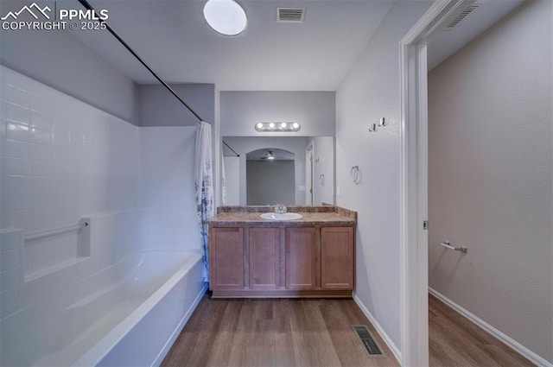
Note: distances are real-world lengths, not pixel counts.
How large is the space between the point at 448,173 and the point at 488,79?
86 centimetres

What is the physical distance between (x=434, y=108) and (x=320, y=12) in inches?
64.0

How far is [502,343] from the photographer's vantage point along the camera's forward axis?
1608 mm

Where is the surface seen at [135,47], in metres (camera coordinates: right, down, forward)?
(-1.35, -1.31, 1.99)

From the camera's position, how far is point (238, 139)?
114 inches

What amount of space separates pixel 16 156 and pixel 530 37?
3.60 metres

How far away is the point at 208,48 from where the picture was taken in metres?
2.00

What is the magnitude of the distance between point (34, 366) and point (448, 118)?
12.6 feet

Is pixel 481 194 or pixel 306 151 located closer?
pixel 481 194

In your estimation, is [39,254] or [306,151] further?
[306,151]

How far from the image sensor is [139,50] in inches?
80.3

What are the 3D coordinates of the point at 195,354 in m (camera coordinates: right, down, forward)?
(-0.60, 1.28, 1.55)

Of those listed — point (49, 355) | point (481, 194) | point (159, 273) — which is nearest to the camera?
point (49, 355)

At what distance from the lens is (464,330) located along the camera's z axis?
5.76 ft

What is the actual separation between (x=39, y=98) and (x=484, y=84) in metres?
3.50

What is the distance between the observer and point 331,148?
285 cm

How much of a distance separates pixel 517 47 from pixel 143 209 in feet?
12.7

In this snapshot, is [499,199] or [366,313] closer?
[499,199]

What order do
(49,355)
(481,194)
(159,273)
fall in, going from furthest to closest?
(159,273), (481,194), (49,355)

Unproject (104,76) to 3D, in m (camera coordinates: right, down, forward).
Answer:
(-1.79, -1.11, 2.15)

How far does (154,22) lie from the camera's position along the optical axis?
1688mm

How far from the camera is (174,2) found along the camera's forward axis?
152 centimetres

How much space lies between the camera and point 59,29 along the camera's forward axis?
5.52 ft
